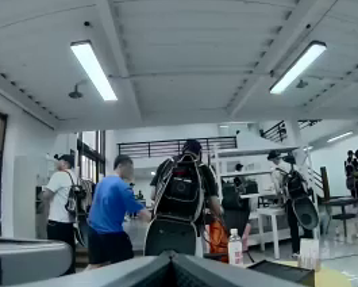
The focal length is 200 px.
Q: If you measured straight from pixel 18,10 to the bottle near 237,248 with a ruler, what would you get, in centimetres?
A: 264.4 cm.
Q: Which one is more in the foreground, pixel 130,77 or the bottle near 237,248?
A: The bottle near 237,248.
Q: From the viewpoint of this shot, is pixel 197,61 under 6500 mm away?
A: Yes.
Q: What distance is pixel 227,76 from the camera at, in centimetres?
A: 317.5 cm.
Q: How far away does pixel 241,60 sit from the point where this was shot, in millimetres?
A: 2779 mm.
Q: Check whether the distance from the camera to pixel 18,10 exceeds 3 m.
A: No.
